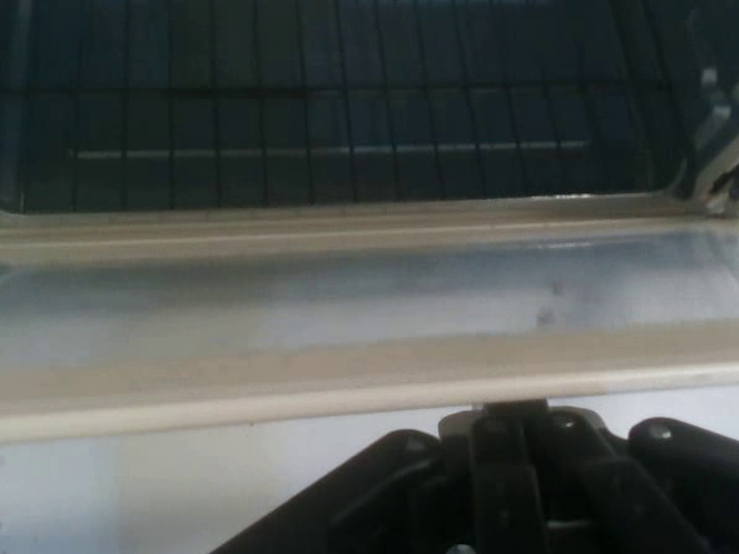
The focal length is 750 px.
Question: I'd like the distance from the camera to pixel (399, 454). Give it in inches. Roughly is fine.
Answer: 5

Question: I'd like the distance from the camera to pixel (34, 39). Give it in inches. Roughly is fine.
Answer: 17

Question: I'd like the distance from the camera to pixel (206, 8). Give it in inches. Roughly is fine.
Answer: 18

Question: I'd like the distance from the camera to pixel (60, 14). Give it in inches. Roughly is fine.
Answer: 17

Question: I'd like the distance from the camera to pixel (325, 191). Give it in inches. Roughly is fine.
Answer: 17

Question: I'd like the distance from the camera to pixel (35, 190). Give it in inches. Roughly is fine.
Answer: 16

